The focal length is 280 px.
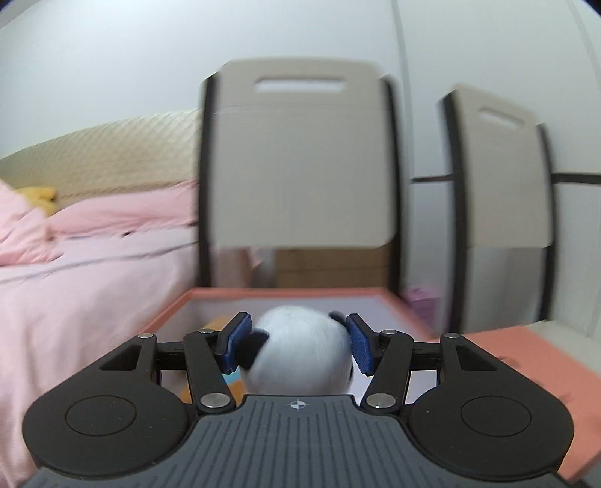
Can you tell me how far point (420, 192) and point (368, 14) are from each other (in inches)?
41.81

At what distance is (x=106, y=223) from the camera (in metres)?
0.716

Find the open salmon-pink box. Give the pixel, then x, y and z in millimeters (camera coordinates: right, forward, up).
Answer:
(286,292), at (-18, 413, -59)

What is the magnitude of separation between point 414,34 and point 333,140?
1.210 meters

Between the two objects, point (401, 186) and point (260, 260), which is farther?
point (260, 260)

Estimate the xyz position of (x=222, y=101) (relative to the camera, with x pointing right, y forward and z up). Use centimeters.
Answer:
(-12.5, 40.9, 25.0)

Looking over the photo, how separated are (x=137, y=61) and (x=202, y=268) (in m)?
1.391

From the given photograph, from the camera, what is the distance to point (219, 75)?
0.406 m

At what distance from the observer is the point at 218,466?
0.128 ft

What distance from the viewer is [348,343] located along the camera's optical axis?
131 millimetres

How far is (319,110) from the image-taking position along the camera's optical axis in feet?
1.360

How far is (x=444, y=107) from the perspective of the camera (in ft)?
1.418

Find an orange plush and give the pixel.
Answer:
(216, 325)

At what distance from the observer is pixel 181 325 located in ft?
1.193

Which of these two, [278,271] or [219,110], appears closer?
[219,110]

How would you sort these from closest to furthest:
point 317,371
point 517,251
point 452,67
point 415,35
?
point 317,371, point 517,251, point 452,67, point 415,35

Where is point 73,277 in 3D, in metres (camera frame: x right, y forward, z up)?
(-0.255, 0.244, -0.029)

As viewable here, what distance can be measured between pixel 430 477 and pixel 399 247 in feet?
1.373

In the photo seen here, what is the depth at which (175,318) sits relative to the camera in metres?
0.346
